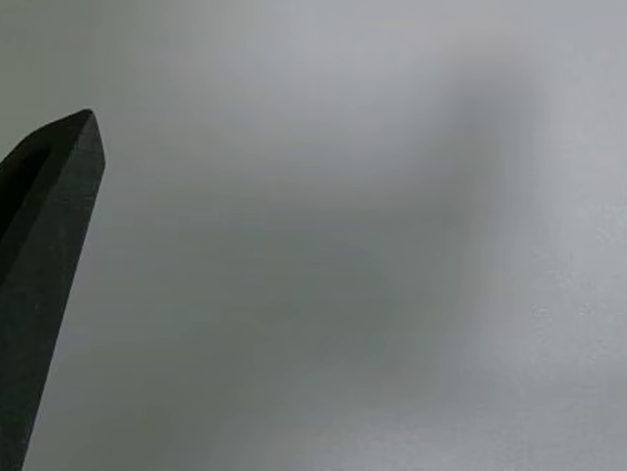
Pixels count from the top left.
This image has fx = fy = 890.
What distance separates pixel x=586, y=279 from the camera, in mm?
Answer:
209 mm
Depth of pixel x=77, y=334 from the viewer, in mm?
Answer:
211 mm
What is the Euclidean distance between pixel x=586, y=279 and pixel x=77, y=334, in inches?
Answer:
5 in
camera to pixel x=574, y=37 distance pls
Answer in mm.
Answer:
213 mm
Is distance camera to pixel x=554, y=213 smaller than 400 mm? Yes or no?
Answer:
yes
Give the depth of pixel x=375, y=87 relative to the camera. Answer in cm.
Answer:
21 cm
